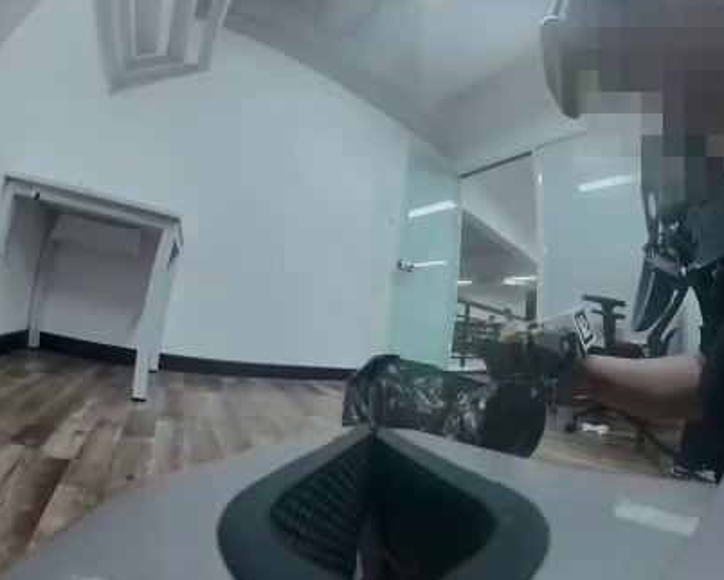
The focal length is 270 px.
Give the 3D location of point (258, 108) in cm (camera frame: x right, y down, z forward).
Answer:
(-78.0, -136.4, 177.0)

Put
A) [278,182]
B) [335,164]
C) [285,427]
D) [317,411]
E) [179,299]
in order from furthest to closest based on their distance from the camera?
[335,164] > [278,182] > [179,299] > [317,411] > [285,427]

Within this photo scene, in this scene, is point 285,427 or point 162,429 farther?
point 285,427

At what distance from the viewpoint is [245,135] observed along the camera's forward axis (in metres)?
1.72

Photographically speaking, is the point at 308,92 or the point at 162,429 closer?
the point at 162,429

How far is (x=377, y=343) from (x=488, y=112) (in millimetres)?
2729

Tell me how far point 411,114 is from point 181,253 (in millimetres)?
2628

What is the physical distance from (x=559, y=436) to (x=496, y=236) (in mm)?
2179

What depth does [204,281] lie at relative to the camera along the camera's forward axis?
1567 mm

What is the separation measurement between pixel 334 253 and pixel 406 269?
71.7cm

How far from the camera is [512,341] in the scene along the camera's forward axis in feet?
1.07

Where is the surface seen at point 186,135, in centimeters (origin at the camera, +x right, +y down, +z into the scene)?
(-116.6, -102.8, 149.8)

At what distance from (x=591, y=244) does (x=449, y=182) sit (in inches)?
64.32

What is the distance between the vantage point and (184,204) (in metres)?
1.50

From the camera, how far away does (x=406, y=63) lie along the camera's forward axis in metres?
2.28

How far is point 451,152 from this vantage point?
2.96 m

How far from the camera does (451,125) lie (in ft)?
9.58

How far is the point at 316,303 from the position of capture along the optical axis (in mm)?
1982

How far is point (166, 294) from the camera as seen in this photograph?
1.44 metres

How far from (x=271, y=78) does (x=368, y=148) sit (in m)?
1.02

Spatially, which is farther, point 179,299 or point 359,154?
point 359,154

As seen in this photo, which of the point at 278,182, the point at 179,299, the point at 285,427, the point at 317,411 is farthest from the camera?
the point at 278,182

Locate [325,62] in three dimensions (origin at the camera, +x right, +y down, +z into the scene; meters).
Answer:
(-0.351, -2.125, 2.103)
